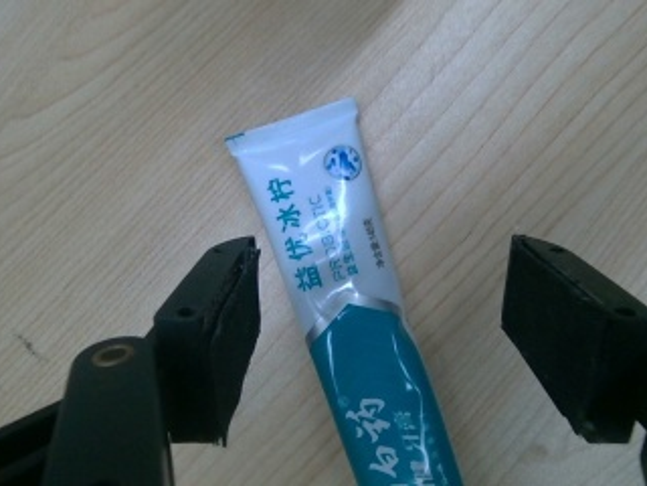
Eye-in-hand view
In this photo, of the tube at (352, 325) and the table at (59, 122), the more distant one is the table.
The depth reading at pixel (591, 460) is 14.8 centimetres.
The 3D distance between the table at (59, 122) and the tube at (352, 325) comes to 13.6 centimetres.
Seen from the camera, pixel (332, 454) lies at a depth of 16.1 centimetres.
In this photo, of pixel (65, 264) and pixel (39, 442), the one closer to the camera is pixel (39, 442).
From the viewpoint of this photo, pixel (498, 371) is 15.2 centimetres away.
